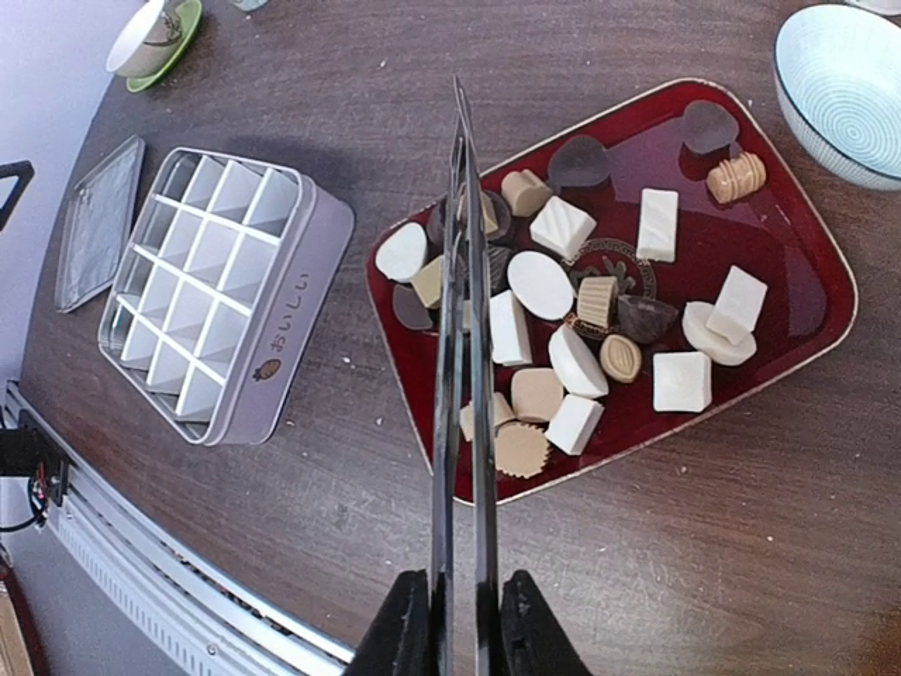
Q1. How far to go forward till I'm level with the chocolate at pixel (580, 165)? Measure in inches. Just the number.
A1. 7.6

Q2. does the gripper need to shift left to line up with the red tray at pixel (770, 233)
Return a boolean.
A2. False

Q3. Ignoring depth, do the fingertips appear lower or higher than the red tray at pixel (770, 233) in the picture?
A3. Lower

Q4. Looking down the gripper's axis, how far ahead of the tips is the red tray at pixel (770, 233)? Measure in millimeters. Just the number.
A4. 154

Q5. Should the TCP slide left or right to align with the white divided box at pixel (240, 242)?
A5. left

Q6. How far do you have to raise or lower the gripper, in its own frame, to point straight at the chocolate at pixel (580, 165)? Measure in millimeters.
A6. up 74

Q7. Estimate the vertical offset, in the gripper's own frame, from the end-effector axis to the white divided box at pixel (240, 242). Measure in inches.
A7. up 1.1

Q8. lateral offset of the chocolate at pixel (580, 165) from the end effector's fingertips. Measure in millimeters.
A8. right 64

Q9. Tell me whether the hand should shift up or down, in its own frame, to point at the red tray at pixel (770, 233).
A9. up

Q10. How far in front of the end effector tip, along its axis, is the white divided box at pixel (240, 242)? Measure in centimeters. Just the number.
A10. 21.7

